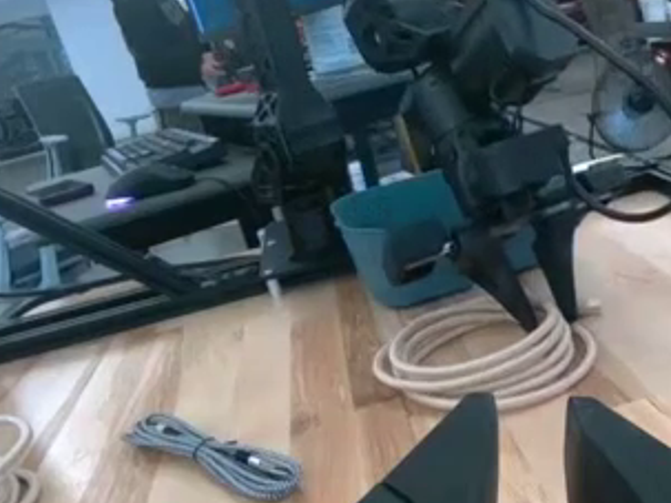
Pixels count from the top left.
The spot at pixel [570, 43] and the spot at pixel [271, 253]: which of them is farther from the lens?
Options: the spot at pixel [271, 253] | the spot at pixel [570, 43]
the spot at pixel [271, 253]

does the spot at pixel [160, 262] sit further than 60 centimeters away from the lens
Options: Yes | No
Yes

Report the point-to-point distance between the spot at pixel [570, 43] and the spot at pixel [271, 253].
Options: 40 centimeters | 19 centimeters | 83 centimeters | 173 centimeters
40 centimeters

